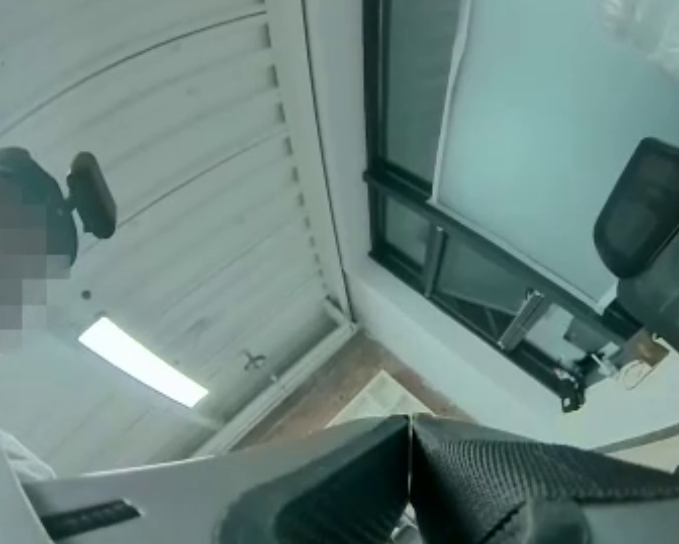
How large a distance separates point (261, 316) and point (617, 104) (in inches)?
116.13

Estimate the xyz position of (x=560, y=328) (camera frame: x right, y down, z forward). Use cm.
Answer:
(150.9, 41.0, 174.6)

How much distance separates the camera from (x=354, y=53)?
1.549 meters

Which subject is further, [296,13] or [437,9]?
[296,13]

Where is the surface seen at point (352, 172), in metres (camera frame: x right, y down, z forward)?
(0.081, -0.722, 2.185)

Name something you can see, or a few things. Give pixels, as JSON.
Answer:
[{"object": "flat black strap", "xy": [669, 478]}]

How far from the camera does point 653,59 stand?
31.8 centimetres

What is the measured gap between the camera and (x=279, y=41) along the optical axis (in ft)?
4.814

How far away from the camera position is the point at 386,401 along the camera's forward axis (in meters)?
2.933

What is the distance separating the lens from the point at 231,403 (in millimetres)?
3201

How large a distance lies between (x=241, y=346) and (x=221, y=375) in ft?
1.169

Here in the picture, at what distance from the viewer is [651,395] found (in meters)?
0.963

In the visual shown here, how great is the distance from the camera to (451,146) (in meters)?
1.561

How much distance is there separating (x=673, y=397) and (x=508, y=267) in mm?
1130

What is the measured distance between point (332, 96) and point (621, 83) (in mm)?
1467

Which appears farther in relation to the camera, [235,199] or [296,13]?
[235,199]

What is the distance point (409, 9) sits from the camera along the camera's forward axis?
1.285m

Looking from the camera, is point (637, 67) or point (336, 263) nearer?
point (637, 67)
